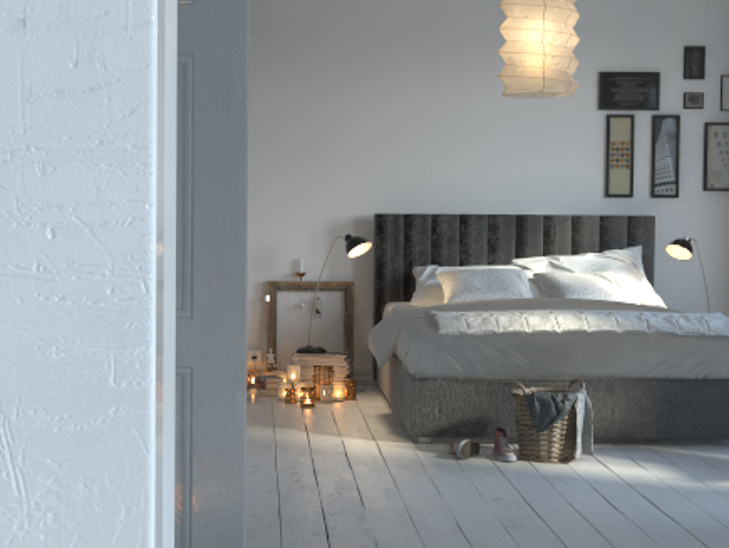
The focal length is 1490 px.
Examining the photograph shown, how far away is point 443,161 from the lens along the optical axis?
29.9 ft

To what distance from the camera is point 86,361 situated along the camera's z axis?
0.39 metres

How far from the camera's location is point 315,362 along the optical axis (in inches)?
341

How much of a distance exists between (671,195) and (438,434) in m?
2.96

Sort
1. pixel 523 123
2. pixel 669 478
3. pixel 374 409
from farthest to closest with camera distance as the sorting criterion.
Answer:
1. pixel 523 123
2. pixel 374 409
3. pixel 669 478

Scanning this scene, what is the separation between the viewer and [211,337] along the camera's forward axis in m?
3.40

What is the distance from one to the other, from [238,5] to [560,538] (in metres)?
2.52

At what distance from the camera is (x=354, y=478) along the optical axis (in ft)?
20.2

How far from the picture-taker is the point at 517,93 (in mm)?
6243

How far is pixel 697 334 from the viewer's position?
706cm

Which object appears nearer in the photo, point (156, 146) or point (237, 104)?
point (156, 146)

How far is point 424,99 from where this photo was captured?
29.8 ft

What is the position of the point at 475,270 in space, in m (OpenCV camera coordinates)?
(0.62, -0.02, 8.45)

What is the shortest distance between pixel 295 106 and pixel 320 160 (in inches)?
14.2

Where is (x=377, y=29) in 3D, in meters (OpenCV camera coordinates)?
(0.08, -1.49, 9.04)

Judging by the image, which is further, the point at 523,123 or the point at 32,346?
the point at 523,123

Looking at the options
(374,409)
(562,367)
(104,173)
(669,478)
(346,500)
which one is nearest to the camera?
(104,173)

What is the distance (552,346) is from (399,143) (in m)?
2.48

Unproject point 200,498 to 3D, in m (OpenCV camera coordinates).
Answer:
(-0.38, 0.52, 3.42)

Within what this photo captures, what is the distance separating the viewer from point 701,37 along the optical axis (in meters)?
9.18

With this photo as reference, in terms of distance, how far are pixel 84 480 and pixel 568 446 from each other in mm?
6318

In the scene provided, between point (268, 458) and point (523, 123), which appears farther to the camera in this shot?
point (523, 123)

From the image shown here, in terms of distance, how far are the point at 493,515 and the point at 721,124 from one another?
175 inches
